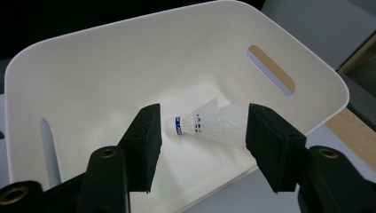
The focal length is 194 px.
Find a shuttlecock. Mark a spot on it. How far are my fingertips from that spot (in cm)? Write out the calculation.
Where the fingertips would meet: at (203, 117), depth ≈ 11.2 cm
Shuttlecock: at (206, 124), depth ≈ 26.0 cm
Ahead = object depth - fingertip depth = 26.0 - 11.2 = 14.8 cm
Right of the fingertips ≈ 1.6 cm
Down from the fingertips ≈ 1.8 cm
Distance = √(ahead² + right² + down²) = √(14.8² + 1.6² + 1.8²) = 15.0 cm
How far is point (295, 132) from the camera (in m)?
0.073
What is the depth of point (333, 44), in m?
1.172
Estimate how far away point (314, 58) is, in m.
0.189
